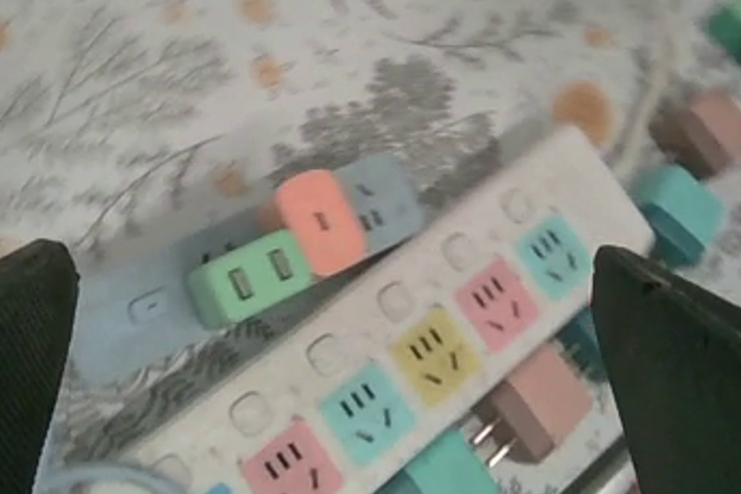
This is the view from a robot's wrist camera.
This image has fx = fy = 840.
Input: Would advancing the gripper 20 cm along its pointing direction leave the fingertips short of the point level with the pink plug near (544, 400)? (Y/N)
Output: N
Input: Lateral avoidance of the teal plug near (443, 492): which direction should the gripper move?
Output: left
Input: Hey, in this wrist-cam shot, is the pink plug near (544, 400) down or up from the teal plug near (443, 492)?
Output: up
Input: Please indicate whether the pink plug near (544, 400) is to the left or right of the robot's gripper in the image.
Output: right
